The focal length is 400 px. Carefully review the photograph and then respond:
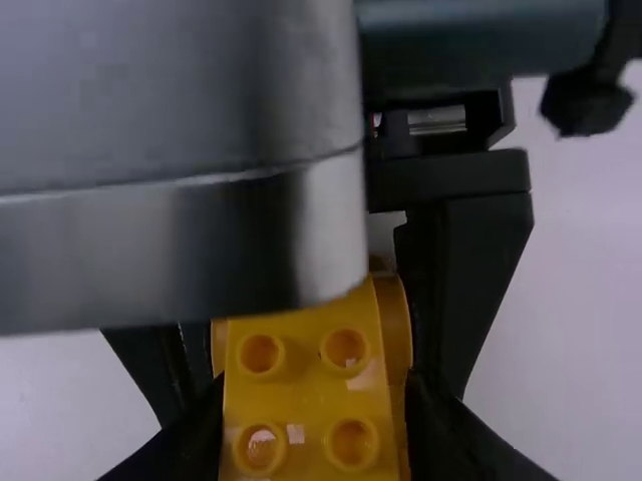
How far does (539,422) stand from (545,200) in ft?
0.288

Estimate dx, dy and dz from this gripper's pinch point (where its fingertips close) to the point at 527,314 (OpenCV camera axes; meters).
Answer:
(0.073, -0.010, 0.045)

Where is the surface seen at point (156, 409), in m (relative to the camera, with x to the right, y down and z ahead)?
(-0.041, 0.041, 0.096)

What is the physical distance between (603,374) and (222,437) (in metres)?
0.125

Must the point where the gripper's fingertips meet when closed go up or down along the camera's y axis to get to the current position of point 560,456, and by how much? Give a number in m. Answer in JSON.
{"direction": "down", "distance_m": 0.029}

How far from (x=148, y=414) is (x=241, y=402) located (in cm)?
7.0

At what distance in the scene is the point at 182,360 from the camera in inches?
3.74

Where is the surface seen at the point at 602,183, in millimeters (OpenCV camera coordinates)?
(119, -26, 165)

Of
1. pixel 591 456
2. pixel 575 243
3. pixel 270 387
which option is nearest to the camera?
pixel 270 387

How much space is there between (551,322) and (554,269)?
0.071ft

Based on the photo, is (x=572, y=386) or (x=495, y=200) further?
(x=572, y=386)

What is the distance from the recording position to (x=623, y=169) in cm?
16.8

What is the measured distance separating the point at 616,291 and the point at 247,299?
0.154 meters

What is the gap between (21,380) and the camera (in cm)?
13.6

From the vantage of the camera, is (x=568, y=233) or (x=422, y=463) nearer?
(x=422, y=463)

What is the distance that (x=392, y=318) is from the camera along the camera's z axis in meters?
0.093

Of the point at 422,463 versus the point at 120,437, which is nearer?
the point at 422,463

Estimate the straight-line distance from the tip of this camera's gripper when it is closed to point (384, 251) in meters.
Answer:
0.067

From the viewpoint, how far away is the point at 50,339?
0.470 ft

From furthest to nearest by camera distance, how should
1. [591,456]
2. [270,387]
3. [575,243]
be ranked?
[575,243] → [591,456] → [270,387]

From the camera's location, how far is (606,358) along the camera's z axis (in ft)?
0.431

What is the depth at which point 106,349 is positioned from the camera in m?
0.140

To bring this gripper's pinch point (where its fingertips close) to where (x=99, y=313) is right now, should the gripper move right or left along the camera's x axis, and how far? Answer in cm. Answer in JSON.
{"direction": "left", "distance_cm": 2.5}

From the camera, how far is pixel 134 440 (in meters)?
0.125

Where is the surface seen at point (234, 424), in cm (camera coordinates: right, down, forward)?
(-1.7, 3.5, 7.6)

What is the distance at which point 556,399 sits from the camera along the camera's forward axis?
0.126 metres
